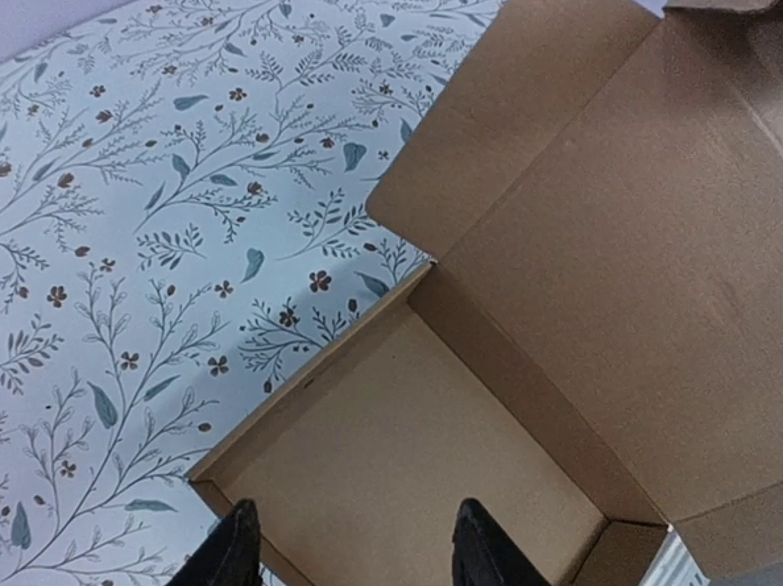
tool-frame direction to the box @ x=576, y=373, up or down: down
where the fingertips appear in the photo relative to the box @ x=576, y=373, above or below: below
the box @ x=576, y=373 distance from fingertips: 7.5 in
